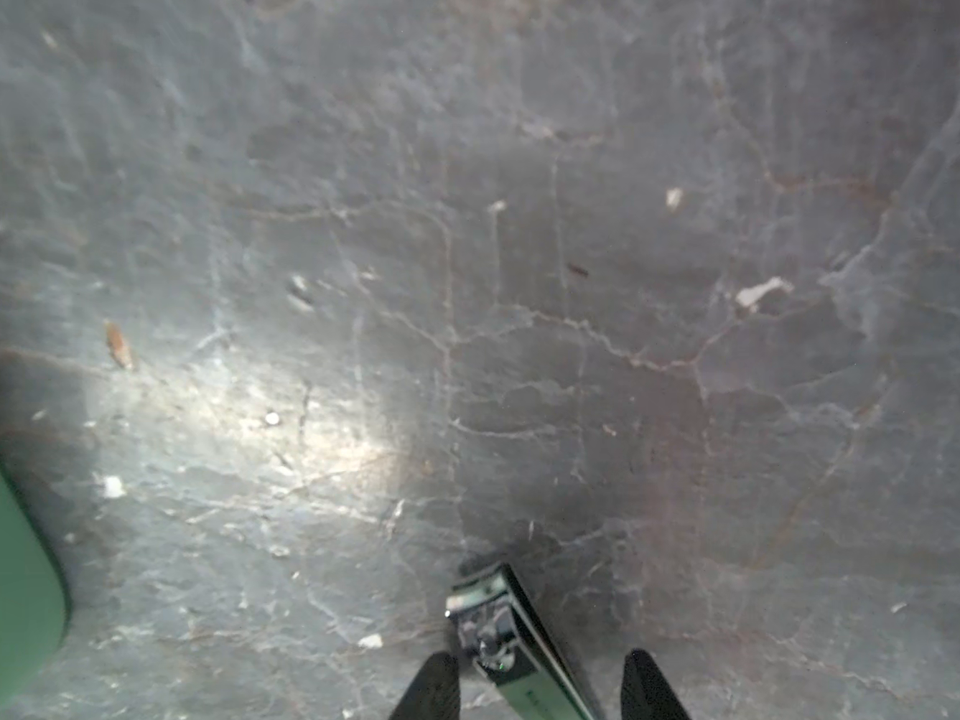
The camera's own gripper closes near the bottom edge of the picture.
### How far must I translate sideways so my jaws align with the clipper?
Left 3 millimeters

